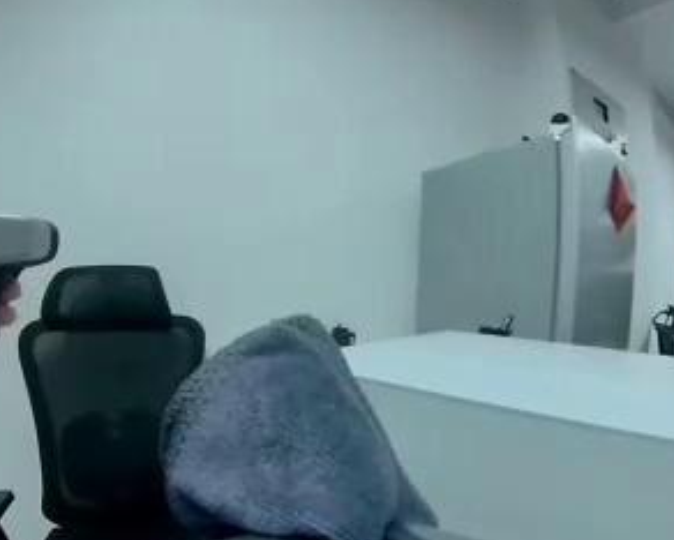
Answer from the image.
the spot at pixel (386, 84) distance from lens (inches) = 50.7
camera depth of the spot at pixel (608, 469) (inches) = 4.4
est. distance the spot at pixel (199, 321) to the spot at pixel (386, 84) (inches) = 42.2
